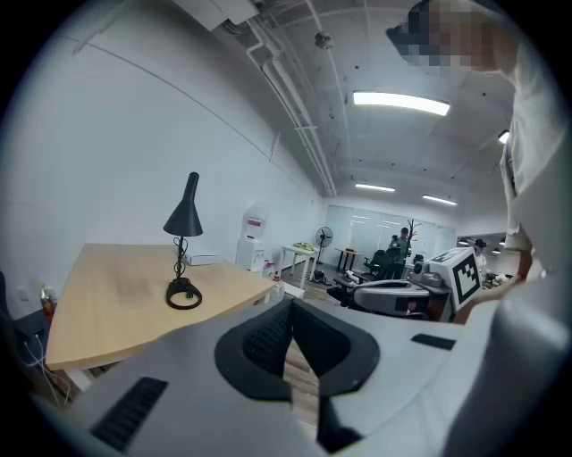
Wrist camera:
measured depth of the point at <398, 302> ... 13.7 cm
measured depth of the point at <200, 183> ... 118.4 cm
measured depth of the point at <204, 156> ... 113.8 cm
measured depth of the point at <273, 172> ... 221.9 cm
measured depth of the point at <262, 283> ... 79.6 cm
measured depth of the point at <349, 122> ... 249.3 cm
